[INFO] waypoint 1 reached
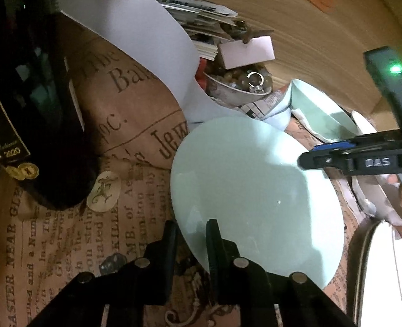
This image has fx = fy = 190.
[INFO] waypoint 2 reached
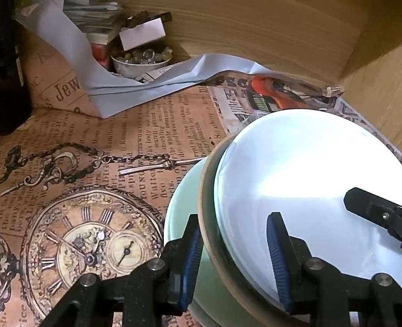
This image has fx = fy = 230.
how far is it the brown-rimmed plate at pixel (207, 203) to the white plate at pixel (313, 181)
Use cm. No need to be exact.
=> ~10 centimetres.
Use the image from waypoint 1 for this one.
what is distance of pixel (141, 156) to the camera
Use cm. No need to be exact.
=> ~14 centimetres.
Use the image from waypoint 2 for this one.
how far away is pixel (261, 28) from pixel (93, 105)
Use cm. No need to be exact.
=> ~34 centimetres.
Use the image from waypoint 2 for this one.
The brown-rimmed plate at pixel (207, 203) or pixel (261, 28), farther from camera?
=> Pixel (261, 28).
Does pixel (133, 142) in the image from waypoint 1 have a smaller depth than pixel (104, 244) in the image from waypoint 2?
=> Yes.
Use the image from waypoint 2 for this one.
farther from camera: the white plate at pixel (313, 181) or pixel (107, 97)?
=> Pixel (107, 97).
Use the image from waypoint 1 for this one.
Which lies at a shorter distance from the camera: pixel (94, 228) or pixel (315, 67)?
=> Pixel (94, 228).
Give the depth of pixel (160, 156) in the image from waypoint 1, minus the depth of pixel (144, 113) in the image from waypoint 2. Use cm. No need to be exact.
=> -16 centimetres.
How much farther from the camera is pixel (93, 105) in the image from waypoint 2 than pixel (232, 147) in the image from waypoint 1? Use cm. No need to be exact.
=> 9 centimetres.
